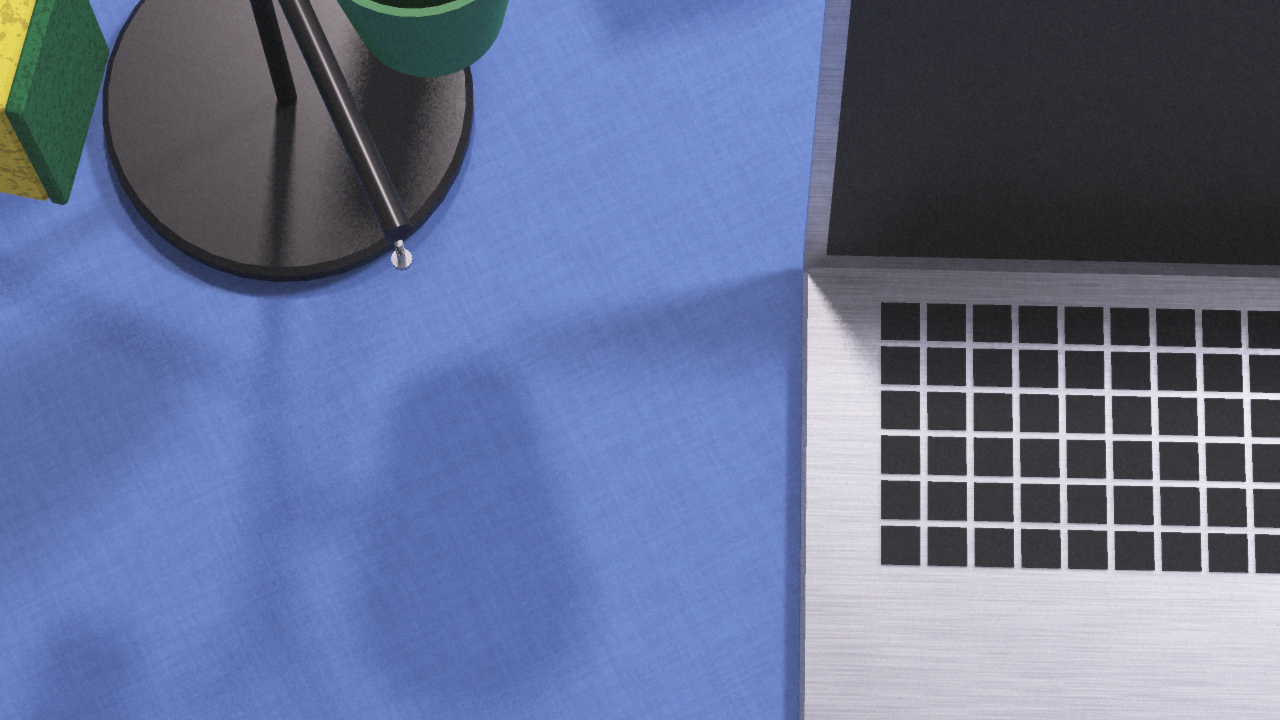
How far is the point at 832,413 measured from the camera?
135.5 centimetres

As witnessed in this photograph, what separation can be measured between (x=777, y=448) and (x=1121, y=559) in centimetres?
14.8

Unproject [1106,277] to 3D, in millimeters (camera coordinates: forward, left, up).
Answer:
(1373, -194, 34)

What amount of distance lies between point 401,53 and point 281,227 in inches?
8.19

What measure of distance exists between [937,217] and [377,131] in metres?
0.238

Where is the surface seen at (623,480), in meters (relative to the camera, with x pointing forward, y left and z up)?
(1.359, 0.007, -0.050)

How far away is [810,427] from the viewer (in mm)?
1354

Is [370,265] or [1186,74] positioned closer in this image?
[1186,74]

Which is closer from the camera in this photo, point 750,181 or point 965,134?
point 965,134

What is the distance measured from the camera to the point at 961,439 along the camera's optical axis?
135.2 centimetres

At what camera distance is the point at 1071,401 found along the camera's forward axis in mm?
1356

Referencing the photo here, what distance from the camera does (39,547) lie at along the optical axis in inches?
53.14

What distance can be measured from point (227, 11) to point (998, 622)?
414mm

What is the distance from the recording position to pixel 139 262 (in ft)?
4.541

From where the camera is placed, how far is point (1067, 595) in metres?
1.335

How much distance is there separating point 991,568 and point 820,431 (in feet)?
0.293

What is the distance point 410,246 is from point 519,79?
0.287ft

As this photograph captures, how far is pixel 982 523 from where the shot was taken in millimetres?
1343

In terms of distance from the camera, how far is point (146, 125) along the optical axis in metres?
1.386

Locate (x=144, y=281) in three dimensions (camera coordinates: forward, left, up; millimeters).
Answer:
(1382, 207, 33)

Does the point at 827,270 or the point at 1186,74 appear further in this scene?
the point at 827,270
